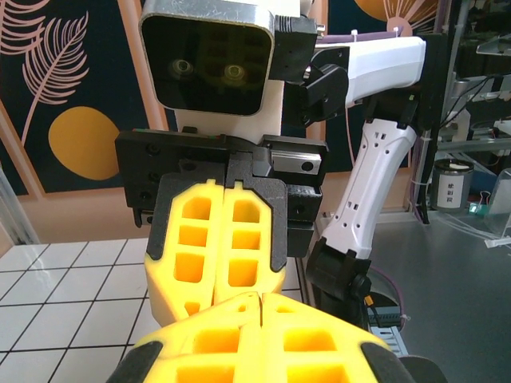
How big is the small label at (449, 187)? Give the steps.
True size ≈ 7.7 cm
Opposite edges: (448, 207), (451, 175)
Size in the image = √((451 − 448)² + (207 − 175)²) = 32 px
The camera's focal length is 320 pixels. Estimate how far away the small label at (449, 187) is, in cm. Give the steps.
Depth = focal length × true size ÷ size in the image = 320 × 7.7 ÷ 32 = 77.0 cm
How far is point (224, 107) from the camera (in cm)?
13.1
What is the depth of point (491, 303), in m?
0.526
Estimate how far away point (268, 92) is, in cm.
14.2
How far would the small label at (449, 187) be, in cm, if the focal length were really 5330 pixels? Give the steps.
Depth = focal length × true size ÷ size in the image = 5330 × 7.7 ÷ 32 = 1282.5 cm
